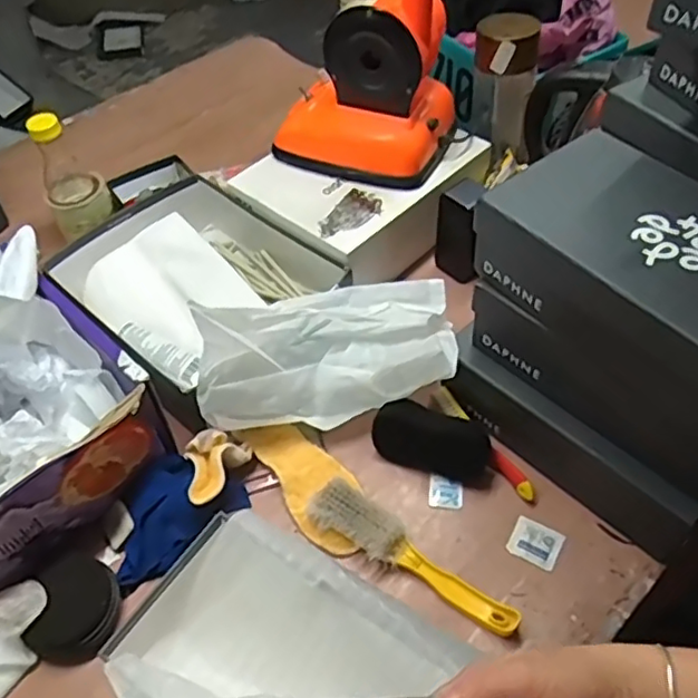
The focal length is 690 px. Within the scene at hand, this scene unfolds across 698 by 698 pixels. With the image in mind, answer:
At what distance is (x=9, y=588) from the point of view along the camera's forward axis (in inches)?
25.95

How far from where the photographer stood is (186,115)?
1252 millimetres

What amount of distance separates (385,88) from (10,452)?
1.903 feet

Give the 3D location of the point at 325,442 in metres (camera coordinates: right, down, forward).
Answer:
(-0.027, 0.105, 0.779)

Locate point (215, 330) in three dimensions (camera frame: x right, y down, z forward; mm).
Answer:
(-136, -19, 705)

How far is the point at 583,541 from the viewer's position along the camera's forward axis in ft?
2.301

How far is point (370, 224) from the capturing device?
0.854m

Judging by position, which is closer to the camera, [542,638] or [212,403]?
[542,638]

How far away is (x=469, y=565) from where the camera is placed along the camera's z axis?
68.9cm

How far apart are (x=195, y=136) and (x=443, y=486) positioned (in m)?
0.839

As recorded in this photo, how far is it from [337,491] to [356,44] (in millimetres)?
518

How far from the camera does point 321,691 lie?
0.581 meters

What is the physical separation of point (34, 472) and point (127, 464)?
0.334ft

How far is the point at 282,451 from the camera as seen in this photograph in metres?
0.766

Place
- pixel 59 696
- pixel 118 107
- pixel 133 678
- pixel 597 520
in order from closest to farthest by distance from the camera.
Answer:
pixel 133 678 < pixel 59 696 < pixel 597 520 < pixel 118 107

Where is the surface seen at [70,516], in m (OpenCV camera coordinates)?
(-0.279, 0.168, 0.692)

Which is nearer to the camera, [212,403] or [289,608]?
[289,608]

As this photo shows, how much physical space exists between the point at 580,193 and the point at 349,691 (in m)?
0.468

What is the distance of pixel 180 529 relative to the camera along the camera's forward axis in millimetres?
695

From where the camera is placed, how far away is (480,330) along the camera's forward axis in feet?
2.380

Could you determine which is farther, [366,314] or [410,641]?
[366,314]

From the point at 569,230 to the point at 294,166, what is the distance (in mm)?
463

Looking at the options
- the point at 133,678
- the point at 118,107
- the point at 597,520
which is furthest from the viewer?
the point at 118,107
